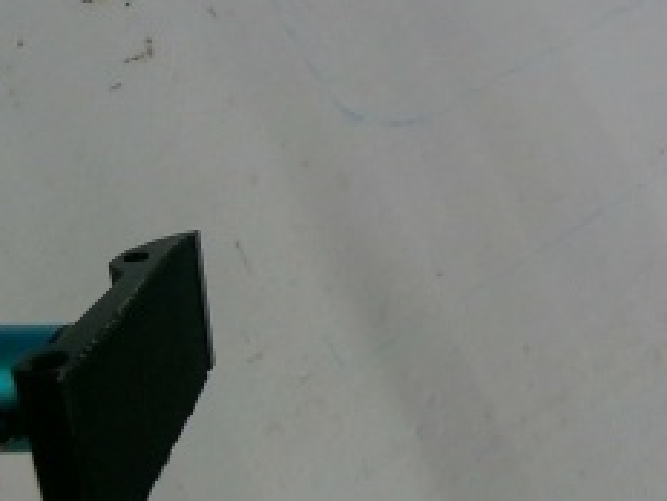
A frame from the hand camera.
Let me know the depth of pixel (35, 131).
26.3 cm

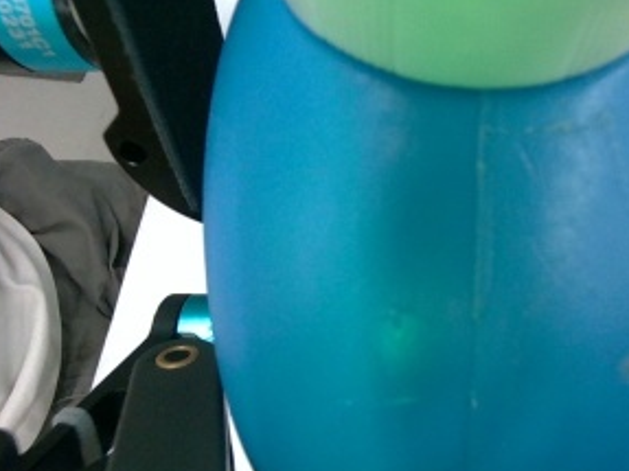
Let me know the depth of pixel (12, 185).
38.7 cm

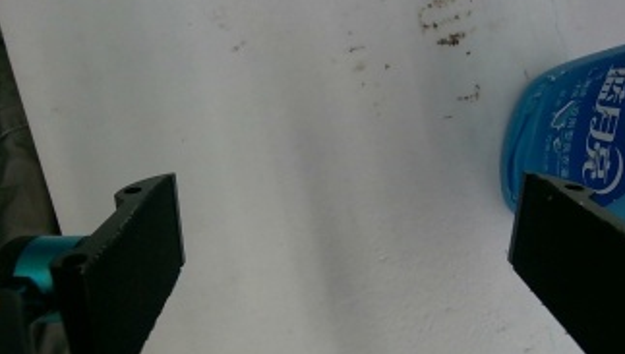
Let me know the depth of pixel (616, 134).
16.2 cm

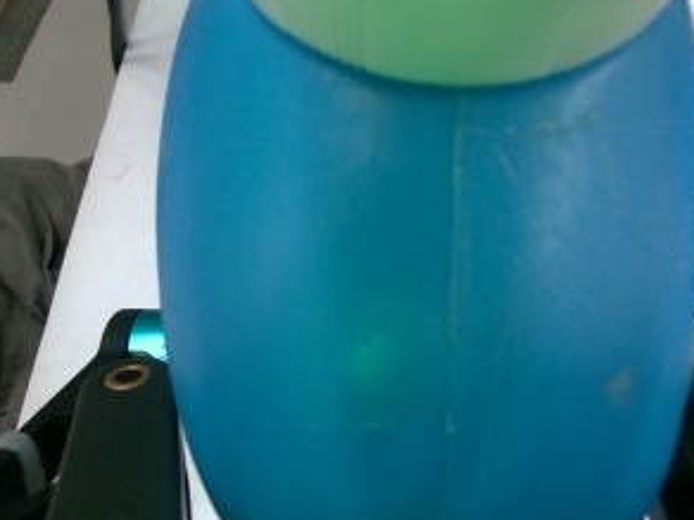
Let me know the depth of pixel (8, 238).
36.3 cm

